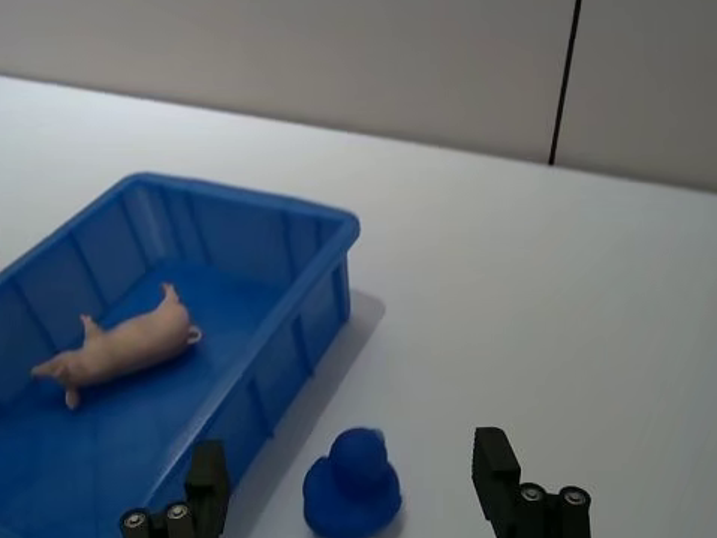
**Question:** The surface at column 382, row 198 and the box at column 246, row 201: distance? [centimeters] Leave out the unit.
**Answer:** 15.5

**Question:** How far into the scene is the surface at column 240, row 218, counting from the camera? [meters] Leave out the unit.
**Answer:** 0.378

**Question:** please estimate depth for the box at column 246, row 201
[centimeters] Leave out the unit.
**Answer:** 36.8

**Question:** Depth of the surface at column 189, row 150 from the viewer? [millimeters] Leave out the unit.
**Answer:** 578

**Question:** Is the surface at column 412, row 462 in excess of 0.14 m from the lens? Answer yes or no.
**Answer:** yes

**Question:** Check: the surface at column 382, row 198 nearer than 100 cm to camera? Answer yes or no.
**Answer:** yes

